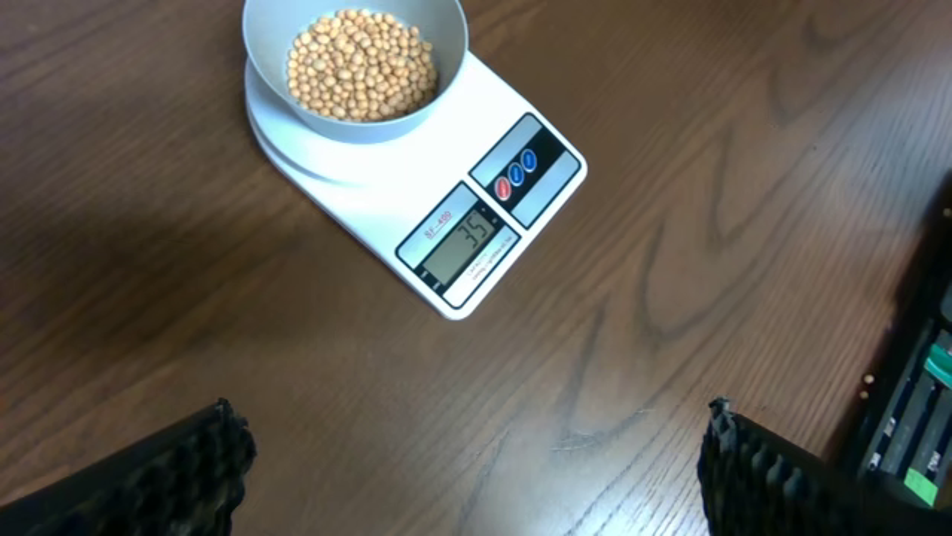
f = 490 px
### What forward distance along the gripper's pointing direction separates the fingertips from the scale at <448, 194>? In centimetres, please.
23.3 cm in the pointing direction.

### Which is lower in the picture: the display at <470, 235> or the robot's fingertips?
The robot's fingertips are lower in the picture.

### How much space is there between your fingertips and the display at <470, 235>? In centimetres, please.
The gap is 22.6 cm.

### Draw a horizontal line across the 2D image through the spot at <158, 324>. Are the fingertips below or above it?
The fingertips appear below the spot at <158, 324> in the 2D image.

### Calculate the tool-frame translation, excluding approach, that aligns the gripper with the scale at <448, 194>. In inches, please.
The alignment correction needed for the scale at <448, 194> in the end effector's frame is 0.8 in left and 0.9 in down.

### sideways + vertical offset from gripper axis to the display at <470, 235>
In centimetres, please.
The gripper should go 0.5 cm left and 4.7 cm down.

